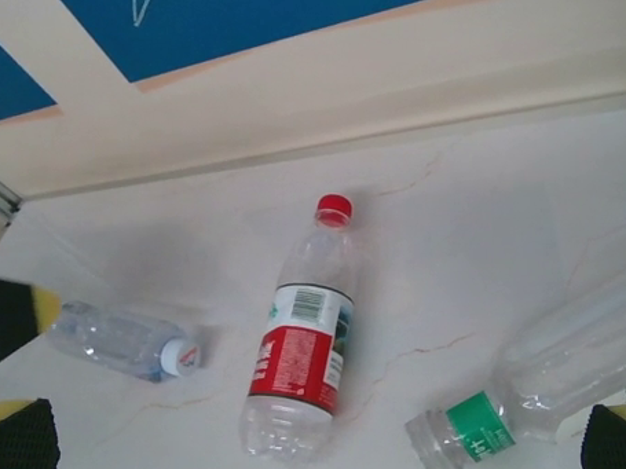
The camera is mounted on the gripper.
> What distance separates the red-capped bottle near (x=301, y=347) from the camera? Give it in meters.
About 0.392 meters.
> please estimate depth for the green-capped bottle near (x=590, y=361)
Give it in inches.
Around 12.6 inches.
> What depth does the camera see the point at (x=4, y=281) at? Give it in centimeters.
It's 36.2 centimeters away.
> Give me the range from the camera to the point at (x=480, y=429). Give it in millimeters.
About 317 millimeters.
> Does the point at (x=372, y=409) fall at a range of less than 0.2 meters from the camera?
No
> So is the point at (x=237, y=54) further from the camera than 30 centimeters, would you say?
Yes
